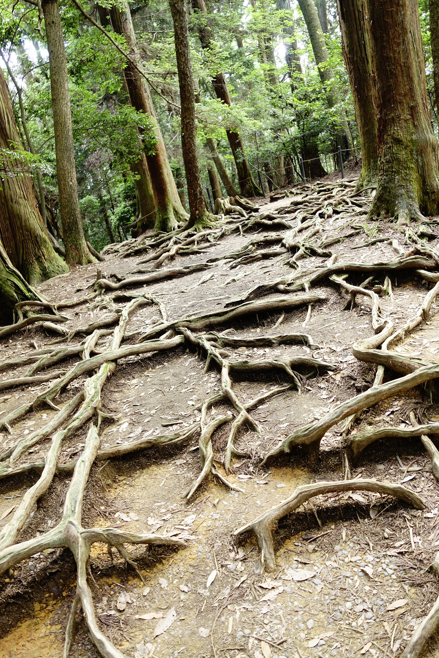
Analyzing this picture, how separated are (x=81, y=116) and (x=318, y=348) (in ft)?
37.9

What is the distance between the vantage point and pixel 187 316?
620 cm

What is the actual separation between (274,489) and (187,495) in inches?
24.2

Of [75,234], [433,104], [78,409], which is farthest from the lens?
[433,104]

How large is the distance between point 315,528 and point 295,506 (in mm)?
203

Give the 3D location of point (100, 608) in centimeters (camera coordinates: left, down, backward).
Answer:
(64, 150, -252)

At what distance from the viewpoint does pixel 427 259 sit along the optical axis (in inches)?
226

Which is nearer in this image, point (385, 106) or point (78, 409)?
point (78, 409)

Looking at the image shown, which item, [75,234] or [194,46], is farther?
[194,46]

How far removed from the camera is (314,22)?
2331 centimetres

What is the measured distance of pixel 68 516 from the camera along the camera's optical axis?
2828 millimetres

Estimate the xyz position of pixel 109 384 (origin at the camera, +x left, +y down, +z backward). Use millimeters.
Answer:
(1179, 593, -5023)

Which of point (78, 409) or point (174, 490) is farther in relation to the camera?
point (78, 409)

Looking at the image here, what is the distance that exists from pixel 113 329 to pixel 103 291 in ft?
8.17

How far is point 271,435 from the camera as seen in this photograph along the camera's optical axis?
12.1 feet

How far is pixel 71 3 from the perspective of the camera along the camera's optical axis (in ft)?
42.8

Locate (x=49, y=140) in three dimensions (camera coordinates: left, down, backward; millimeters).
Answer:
(6387, -7095, -17672)

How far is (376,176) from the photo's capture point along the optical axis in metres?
11.4

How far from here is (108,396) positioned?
15.8 feet

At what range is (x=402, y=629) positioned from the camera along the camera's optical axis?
6.79ft

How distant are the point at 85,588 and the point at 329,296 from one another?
14.9 feet

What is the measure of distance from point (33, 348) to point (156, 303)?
6.55 feet

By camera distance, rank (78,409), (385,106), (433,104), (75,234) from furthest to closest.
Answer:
(433,104), (75,234), (385,106), (78,409)
